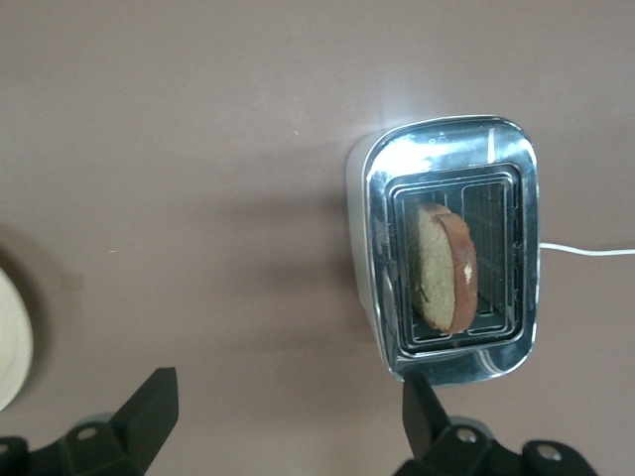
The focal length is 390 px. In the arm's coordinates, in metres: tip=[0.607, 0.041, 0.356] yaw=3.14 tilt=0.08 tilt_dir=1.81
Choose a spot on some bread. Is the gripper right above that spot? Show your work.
Bread: at (442, 252)
Going straight down, the gripper lands at: (304, 232)
Error right in the picture ≈ 0.113 m
Error up in the picture ≈ 0.019 m, after correcting for the viewing angle (in raw pixels, the point is below the landing spot)
Picture right, in the arm's axes = (cos(yaw), sin(yaw)) = (cos(3.14), sin(3.14)) = (-1.000, 0.002)
Picture up, in the arm's axes = (-sin(yaw), cos(yaw)) = (-0.002, -1.000)
Move = error right × picture right + error up × picture up = 0.113 × (-1.000, 0.002) + 0.019 × (-0.002, -1.000) = (-0.113, -0.019) m
Target = tip + move = (0.607, 0.041) + (-0.113, -0.019) = (0.494, 0.022) m
Length of the move = √((-0.113)² + (-0.019)²) = 0.115 m
Lined up (within 0.02 m)? 0.115 ≥ 0.02, so no
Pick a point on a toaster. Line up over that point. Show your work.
Toaster: at (470, 164)
Going straight down, the gripper lands at: (304, 232)
Error right in the picture ≈ 0.145 m
Error up in the picture ≈ 0.088 m
Picture right, in the arm's axes = (cos(yaw), sin(yaw)) = (cos(3.14), sin(3.14)) = (-1.000, 0.002)
Picture up, in the arm's axes = (-sin(yaw), cos(yaw)) = (-0.002, -1.000)
Move = error right × picture right + error up × picture up = 0.145 × (-1.000, 0.002) + 0.088 × (-0.002, -1.000) = (-0.145, -0.088) m
Target = tip + move = (0.607, 0.041) + (-0.145, -0.088) = (0.462, -0.047) m
Length of the move = √((-0.145)² + (-0.088)²) = 0.170 m
Lined up to begin with (within 0.02 m)? 0.170 ≥ 0.02, so no
